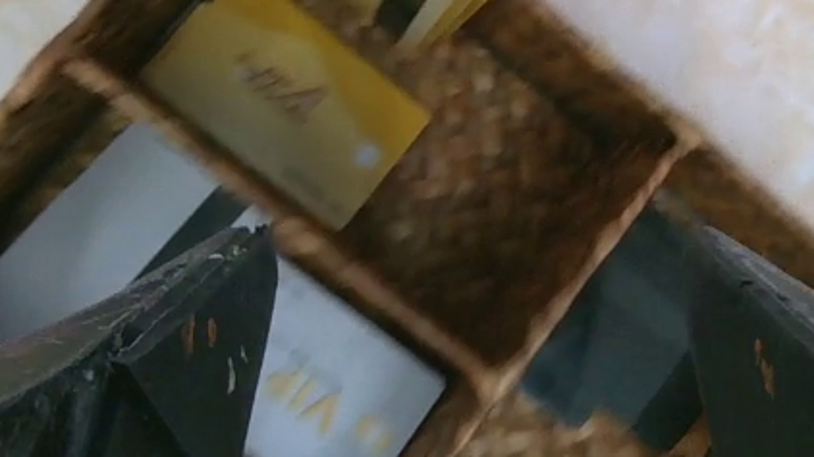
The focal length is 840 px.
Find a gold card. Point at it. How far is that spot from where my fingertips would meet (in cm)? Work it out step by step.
Where the fingertips would meet: pixel (470, 244), depth ~ 14.9 cm
Gold card: pixel (255, 70), depth ~ 29.7 cm
Forward = object depth - fingertip depth = 29.7 - 14.9 = 14.8 cm
Right of the fingertips ~ -8.0 cm
Down from the fingertips ~ -4.1 cm
Total distance = sqrt(forward**2 + right**2 + down**2) = sqrt(14.8**2 + (-8.0)**2 + (-4.1)**2) = 17.3 cm
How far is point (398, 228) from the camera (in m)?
0.307
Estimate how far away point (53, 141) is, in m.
0.264
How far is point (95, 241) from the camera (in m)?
0.278
